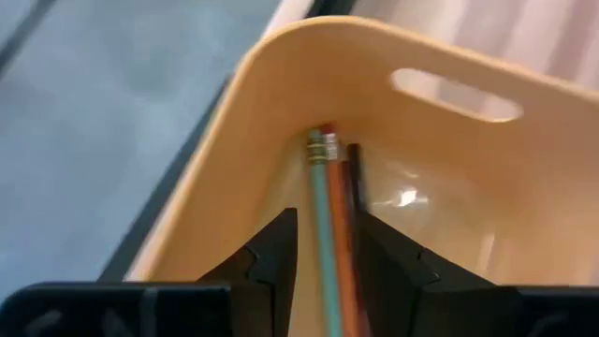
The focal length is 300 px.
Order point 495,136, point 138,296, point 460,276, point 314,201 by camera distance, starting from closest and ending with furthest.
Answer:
point 138,296
point 460,276
point 495,136
point 314,201

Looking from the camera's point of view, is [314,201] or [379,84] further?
[314,201]

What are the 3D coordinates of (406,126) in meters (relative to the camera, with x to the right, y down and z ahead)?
(0.050, -0.021, 0.145)

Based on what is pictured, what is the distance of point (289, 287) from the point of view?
83mm

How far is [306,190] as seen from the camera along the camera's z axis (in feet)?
0.54

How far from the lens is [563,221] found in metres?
0.12

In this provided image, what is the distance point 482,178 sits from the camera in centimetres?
15.2

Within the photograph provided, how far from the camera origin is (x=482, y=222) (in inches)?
6.16

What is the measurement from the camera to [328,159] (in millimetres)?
158

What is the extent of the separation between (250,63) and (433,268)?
0.08 metres

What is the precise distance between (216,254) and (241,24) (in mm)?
156

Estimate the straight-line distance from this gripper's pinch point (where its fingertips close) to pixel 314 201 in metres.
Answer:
0.05

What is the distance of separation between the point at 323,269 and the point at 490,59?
0.11 m

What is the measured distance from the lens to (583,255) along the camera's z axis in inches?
4.44

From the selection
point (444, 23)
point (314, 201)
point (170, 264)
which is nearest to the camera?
point (170, 264)

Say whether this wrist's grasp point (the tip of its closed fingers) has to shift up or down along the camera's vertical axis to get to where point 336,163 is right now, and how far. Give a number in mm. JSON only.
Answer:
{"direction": "up", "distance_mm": 23}

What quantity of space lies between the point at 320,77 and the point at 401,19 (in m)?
0.10

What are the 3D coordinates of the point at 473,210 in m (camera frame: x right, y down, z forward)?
(0.090, 0.020, 0.157)

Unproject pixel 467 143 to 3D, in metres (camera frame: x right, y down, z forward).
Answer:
(0.075, -0.012, 0.135)

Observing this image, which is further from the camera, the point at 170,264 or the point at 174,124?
the point at 174,124

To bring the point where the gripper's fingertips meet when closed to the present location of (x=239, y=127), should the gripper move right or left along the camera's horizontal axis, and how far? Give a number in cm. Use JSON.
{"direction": "left", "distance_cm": 3.2}

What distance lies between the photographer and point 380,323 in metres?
0.08

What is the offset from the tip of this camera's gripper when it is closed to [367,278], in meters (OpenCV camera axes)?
(0.008, 0.011, -0.025)

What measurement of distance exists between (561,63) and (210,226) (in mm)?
219

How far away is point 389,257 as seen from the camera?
0.227 feet

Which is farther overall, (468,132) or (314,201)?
(314,201)

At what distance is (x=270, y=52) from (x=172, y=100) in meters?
0.12
